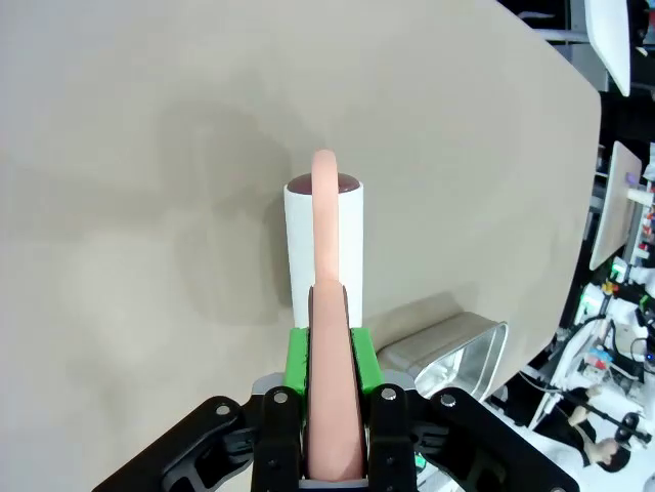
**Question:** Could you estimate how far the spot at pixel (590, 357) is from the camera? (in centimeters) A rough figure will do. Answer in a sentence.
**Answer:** From the lens, the spot at pixel (590, 357) is about 207 cm away.

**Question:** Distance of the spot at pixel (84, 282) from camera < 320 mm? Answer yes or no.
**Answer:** Yes.

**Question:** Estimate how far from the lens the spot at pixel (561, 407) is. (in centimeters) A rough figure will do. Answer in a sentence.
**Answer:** The spot at pixel (561, 407) appears at a camera distance of 181 cm.

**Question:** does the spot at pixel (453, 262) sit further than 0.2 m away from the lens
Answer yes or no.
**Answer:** Yes.

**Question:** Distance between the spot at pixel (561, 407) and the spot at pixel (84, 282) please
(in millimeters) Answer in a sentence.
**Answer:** The spot at pixel (561, 407) and the spot at pixel (84, 282) are 2452 mm apart.

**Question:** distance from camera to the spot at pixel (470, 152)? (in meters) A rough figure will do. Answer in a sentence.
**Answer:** The range from the camera to the spot at pixel (470, 152) is 0.34 m.

